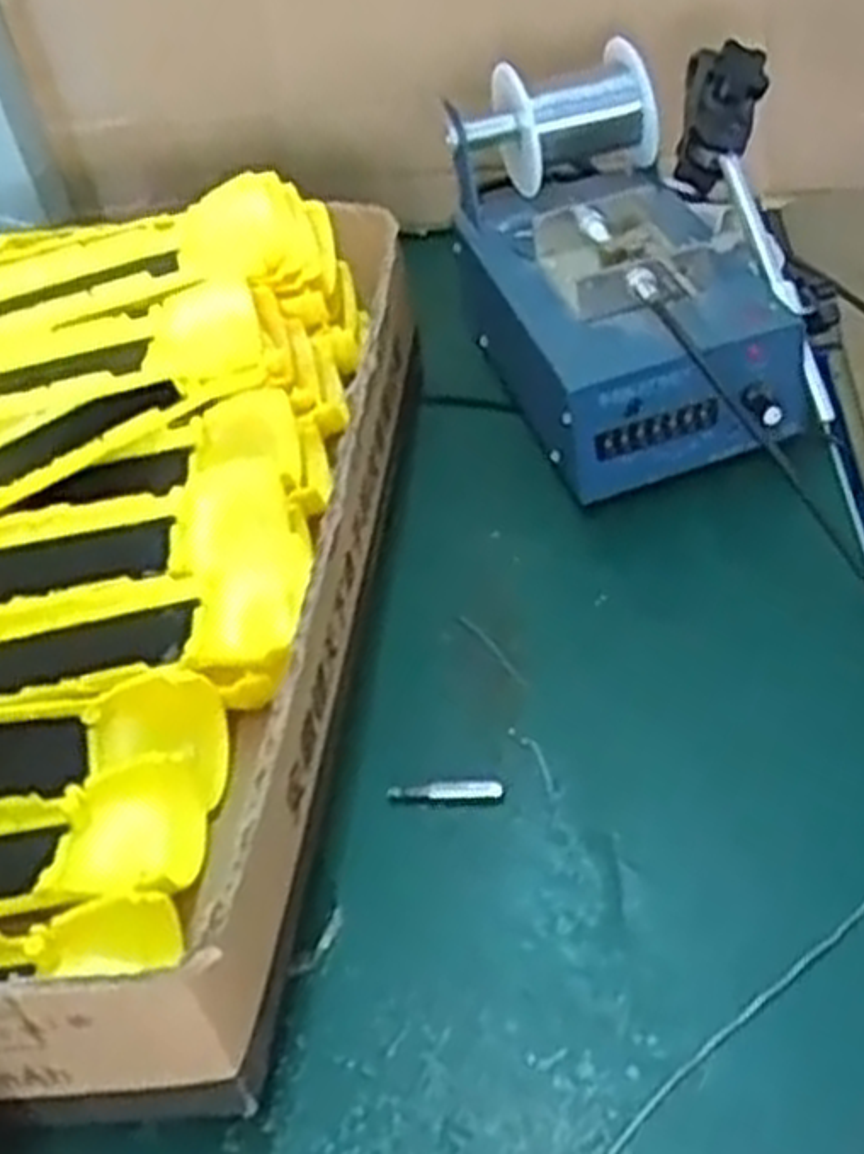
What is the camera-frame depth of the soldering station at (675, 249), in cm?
66.8
